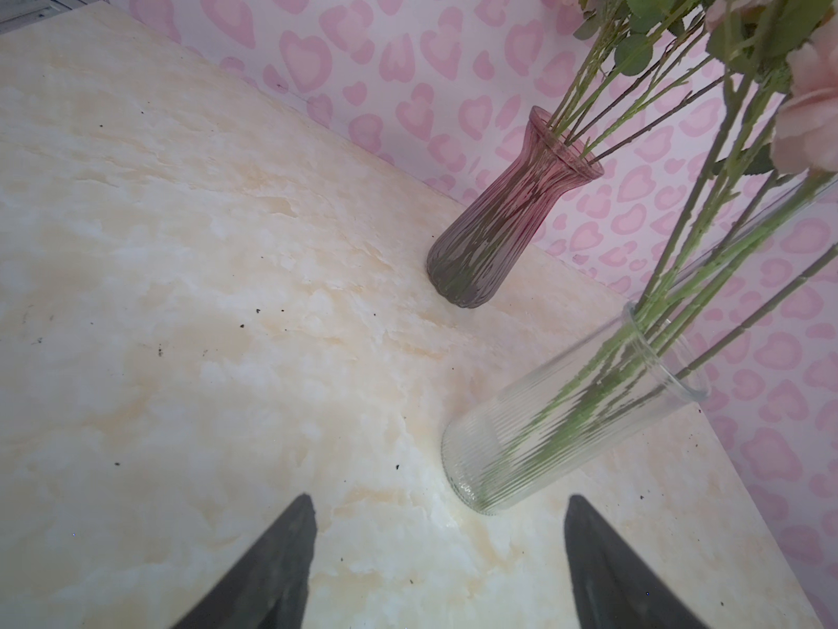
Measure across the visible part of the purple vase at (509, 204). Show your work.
Actual span ≈ 20.9 cm
Edges: (434, 287), (564, 144)
Span in pixels = √((564 - 434)² + (287 - 144)²) = 193 px
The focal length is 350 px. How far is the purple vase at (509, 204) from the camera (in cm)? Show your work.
Depth = focal length · actual span / span in pixels = 350 · 20.9 / 193 = 37.9 cm
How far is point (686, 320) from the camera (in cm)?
22.1
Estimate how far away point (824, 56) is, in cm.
12.6
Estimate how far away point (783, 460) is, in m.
0.64
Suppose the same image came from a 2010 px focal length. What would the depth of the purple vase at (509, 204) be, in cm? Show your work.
Depth = focal length · actual span / span in pixels = 2010 · 20.9 / 193 = 217.7 cm
